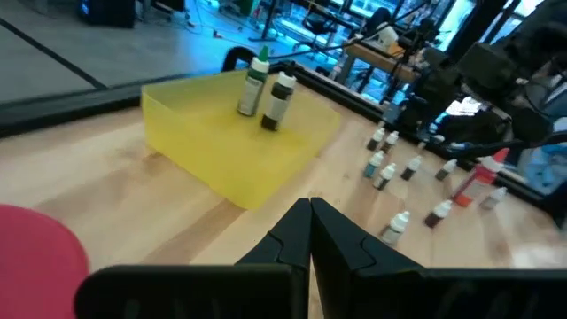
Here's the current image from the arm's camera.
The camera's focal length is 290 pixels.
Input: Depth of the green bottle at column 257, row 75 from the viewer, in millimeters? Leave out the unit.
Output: 468
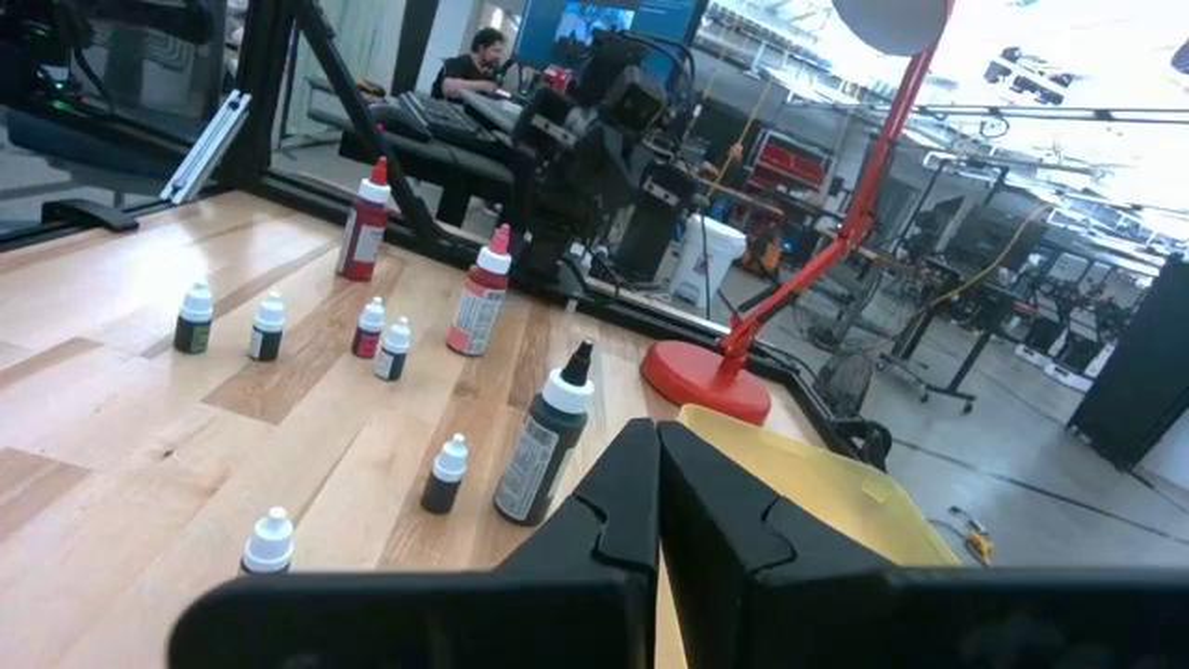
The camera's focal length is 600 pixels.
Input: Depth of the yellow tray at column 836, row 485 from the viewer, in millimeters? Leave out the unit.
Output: 472
